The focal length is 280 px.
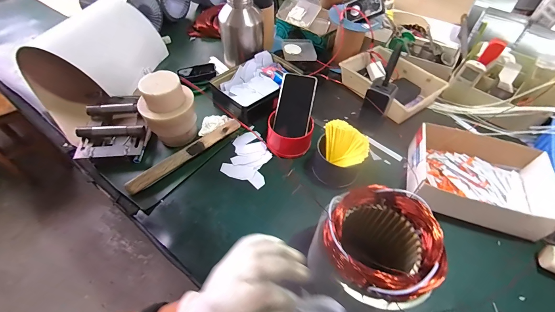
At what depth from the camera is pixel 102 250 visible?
4.268ft

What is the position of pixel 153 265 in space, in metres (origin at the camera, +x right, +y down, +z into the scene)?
(-0.546, 0.484, 1.213)

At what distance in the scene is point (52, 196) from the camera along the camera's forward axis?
1.471 metres

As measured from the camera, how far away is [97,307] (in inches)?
45.62

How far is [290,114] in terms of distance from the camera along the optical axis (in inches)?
24.78

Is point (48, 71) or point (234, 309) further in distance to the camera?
point (48, 71)

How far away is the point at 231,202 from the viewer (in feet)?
1.825

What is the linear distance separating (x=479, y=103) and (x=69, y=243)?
5.661 ft

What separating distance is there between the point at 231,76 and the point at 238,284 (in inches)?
23.29

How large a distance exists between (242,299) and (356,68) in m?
0.742

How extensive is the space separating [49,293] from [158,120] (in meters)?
1.209

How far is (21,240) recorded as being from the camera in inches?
51.54

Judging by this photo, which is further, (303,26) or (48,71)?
(303,26)

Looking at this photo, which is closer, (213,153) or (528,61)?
(213,153)

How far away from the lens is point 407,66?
2.597ft

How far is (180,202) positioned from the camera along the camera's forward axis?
0.548 metres

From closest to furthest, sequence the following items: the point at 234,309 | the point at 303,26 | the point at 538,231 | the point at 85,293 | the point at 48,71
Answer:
the point at 234,309 < the point at 538,231 < the point at 48,71 < the point at 303,26 < the point at 85,293

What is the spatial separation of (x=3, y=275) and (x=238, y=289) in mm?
1588

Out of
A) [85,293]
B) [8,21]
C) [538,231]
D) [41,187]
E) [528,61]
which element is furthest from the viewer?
[41,187]

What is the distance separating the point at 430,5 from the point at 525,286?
117.0 centimetres

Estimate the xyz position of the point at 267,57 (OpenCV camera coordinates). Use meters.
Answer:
(-0.028, -0.281, 0.783)

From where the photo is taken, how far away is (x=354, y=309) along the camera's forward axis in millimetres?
414

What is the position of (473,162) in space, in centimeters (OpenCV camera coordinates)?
(42.7, 1.5, 59.8)
